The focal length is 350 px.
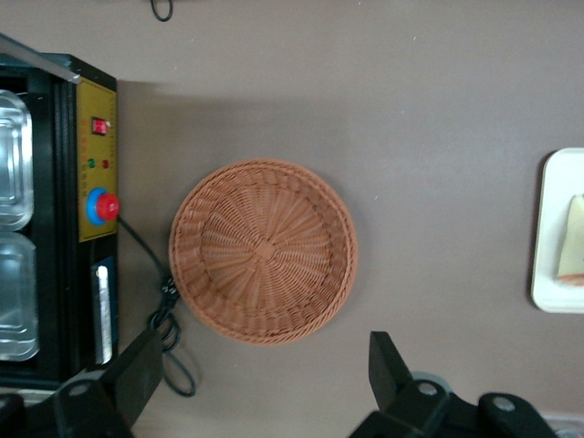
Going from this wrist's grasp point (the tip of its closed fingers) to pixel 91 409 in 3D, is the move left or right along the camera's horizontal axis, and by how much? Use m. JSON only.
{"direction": "left", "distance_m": 0.043}

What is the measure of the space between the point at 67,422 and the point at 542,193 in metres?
0.664

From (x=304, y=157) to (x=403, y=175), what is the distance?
0.165 m

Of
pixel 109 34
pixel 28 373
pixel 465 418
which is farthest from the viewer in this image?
pixel 109 34

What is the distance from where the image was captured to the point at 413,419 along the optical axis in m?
0.091

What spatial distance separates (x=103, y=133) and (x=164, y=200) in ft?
0.448

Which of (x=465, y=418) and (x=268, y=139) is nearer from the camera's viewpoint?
(x=465, y=418)

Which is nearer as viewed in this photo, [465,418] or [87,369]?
[465,418]

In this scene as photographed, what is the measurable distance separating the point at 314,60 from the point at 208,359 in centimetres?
54.3

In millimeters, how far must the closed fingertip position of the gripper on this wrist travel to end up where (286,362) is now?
501

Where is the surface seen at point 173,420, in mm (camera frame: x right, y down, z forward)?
(-224, 364, 652)

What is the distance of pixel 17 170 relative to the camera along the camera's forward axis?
46.7cm

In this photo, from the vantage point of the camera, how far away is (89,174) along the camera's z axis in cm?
51.2

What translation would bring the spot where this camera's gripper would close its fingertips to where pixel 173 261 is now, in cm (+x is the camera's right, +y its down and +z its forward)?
(-17.8, 0.7, 39.3)

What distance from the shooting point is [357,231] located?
591 mm

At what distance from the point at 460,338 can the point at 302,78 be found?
0.510 m

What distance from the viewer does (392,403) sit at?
10.0 cm

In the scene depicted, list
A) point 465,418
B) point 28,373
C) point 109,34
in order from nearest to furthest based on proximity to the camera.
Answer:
point 465,418 < point 28,373 < point 109,34

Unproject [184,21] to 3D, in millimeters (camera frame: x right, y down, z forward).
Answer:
(-177, -326, 567)

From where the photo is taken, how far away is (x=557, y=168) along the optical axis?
55.9cm

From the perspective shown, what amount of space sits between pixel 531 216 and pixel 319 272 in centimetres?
35.7

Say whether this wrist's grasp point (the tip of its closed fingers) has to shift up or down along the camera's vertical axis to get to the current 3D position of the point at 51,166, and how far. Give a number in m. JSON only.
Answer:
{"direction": "up", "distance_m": 0.128}

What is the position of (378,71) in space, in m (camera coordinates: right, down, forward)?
(0.133, -0.242, 0.560)

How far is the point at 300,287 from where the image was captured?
0.594 metres

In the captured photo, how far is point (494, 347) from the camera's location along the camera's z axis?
60.2 centimetres

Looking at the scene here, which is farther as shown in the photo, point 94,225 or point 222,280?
point 222,280

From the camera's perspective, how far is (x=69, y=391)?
10.3 cm
